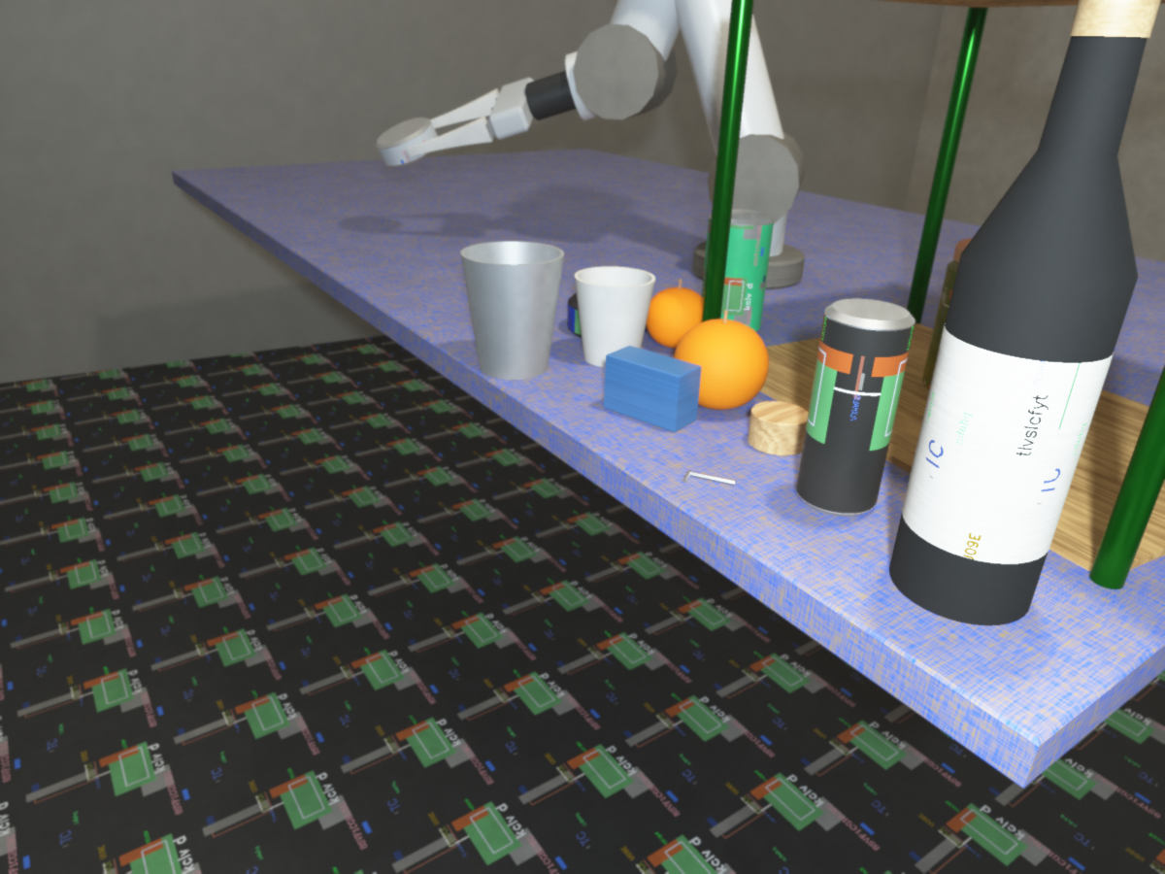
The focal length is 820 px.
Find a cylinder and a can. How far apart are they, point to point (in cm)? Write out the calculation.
Cylinder: at (778, 427), depth ≈ 60.5 cm
Can: at (404, 140), depth ≈ 111.7 cm
Difference in the image plane ≈ 55.7 cm
Depth difference = 111.7 - 60.5 = 51.2 cm
Total distance = sqrt(difference in the image plane^2 + depth difference^2) = sqrt(55.7^2 + 51.2^2) = 75.7 cm
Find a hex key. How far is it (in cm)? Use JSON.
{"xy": [708, 478], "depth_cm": 57.6}
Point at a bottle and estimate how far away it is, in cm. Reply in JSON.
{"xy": [1027, 344], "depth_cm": 37.4}
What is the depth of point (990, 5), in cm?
73.6
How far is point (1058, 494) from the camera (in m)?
0.409
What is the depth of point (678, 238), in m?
1.296
